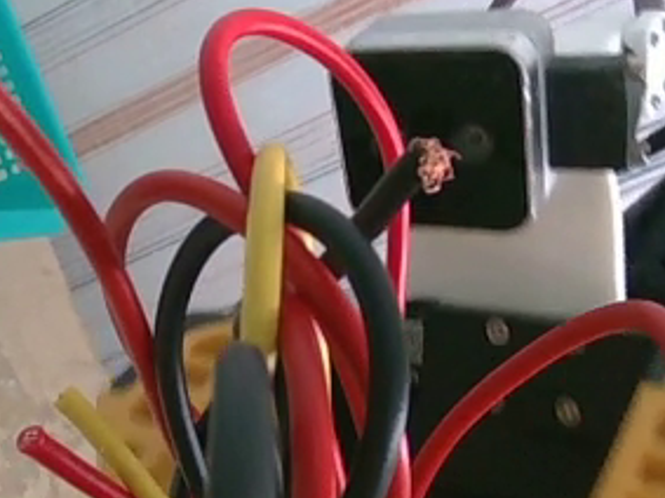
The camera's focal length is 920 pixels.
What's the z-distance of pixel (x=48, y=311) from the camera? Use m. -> 0.714
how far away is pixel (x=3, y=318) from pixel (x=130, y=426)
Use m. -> 0.516
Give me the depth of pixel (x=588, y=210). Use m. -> 0.190
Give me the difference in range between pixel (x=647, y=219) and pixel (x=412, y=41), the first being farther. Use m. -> 0.077
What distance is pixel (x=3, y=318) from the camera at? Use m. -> 0.646
